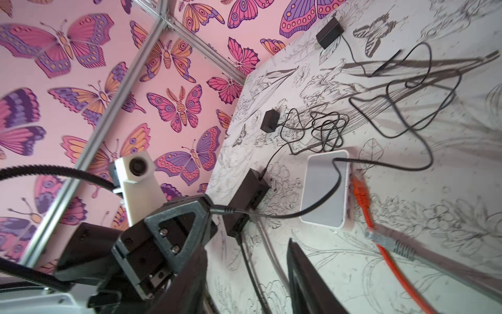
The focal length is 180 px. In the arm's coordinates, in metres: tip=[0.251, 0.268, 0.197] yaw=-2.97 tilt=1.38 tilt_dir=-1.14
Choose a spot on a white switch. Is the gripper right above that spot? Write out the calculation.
White switch: at (323, 187)
Going straight down, the gripper lands at: (392, 292)
Gap right in the picture ≈ -0.019 m
Gap up in the picture ≈ 0.116 m
Picture right, in the arm's axes = (cos(yaw), sin(yaw)) = (cos(-2.97), sin(-2.97)) = (-0.985, -0.171)
Picture up, in the arm's axes = (-sin(yaw), cos(yaw)) = (0.171, -0.985)
Move = gap right × picture right + gap up × picture up = -0.019 × (-0.985, -0.171) + 0.116 × (0.171, -0.985) = (0.039, -0.111) m
Target = tip + move = (0.251, 0.268) + (0.039, -0.111) = (0.290, 0.157) m
Length of the move = √(0.039² + (-0.111)²) = 0.118 m
Lined up (within 0.02 m)? 0.118 ≥ 0.02, so no
